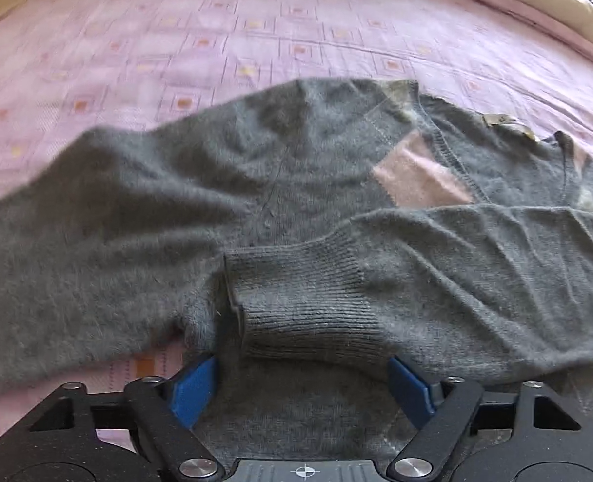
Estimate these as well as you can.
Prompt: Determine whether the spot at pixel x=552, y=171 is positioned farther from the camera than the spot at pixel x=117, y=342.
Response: Yes

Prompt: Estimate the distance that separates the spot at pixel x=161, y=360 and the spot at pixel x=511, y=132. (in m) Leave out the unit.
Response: 0.311

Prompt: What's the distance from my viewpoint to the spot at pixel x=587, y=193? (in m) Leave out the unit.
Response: 0.249

